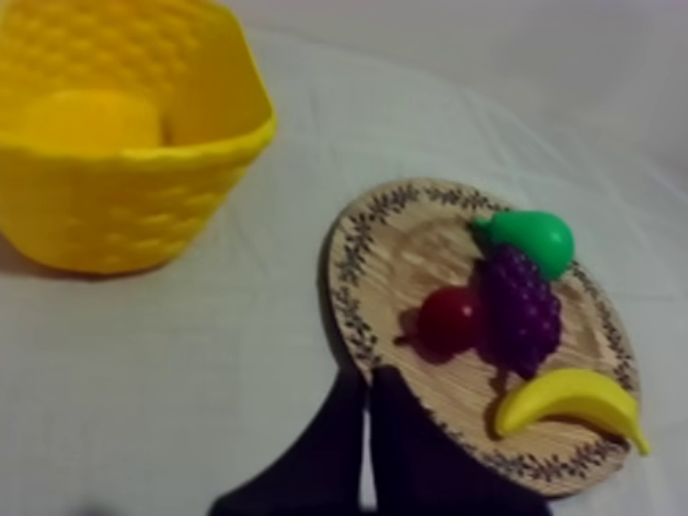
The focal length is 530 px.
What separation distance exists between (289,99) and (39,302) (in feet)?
1.128

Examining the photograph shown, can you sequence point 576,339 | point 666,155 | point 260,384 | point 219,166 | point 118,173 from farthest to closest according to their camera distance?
1. point 666,155
2. point 576,339
3. point 260,384
4. point 219,166
5. point 118,173

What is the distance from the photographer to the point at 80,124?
393 millimetres

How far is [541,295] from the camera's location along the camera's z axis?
1.305 ft

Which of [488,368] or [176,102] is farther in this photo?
[176,102]

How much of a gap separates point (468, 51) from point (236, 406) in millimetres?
617

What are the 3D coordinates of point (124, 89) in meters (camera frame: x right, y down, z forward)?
(-0.197, -0.151, 0.430)

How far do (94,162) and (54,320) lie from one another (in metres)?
0.113

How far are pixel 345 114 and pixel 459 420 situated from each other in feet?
1.157

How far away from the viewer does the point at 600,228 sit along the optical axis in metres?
0.646

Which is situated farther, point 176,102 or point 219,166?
point 176,102

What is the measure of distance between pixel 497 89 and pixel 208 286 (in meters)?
0.609

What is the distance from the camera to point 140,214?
277 mm

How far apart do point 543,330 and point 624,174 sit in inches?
23.65

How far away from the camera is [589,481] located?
1.137ft

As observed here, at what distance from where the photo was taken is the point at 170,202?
28.1 centimetres

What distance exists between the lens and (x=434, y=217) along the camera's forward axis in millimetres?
493

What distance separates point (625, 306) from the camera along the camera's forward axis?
1.794ft

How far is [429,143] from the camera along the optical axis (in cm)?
59.3

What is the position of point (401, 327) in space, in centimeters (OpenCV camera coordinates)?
(4.2, 5.1, 38.8)

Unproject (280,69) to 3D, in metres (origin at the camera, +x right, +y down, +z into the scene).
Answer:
(-0.073, -0.216, 0.579)

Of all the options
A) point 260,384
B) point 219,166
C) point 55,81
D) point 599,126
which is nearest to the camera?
point 219,166

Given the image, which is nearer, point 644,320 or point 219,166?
point 219,166
